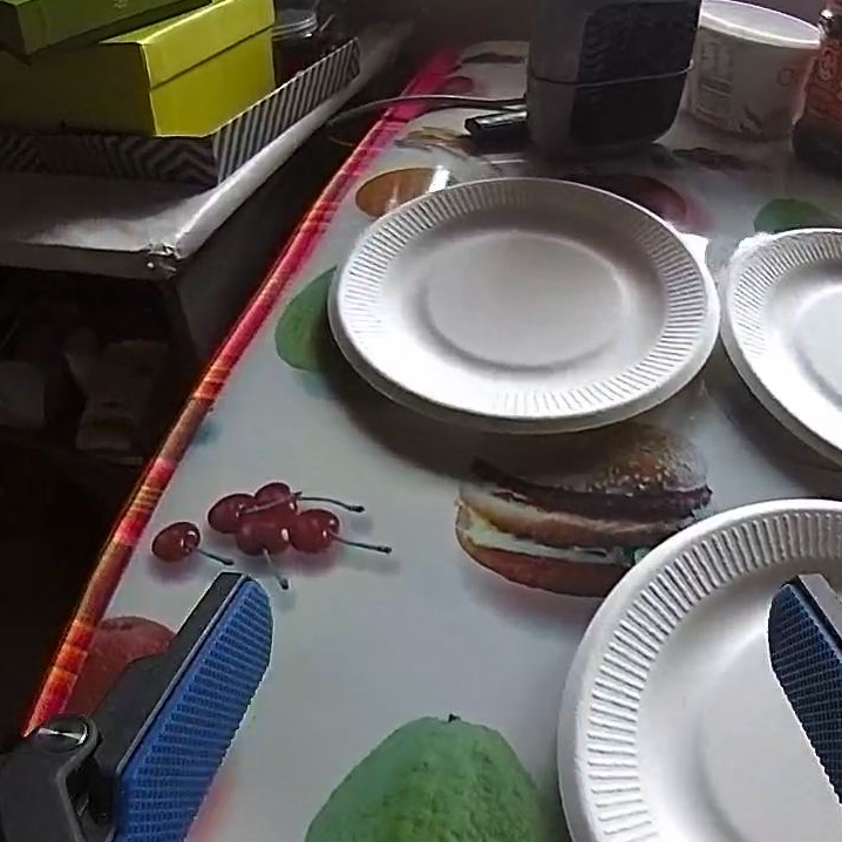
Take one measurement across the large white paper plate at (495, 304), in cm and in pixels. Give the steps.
Actual span ≈ 17.5 cm
Edge pixels: (330, 306), (718, 306)
Span in the image = 718 - 330 = 388 px
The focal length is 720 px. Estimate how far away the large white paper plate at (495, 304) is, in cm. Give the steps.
Depth = focal length × actual span / span in the image = 720 × 17.5 / 388 = 32.5 cm
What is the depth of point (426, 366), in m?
0.299
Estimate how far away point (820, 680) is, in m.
0.090
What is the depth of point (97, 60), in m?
0.385
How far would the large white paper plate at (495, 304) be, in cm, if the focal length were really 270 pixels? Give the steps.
Depth = focal length × actual span / span in the image = 270 × 17.5 / 388 = 12.2 cm
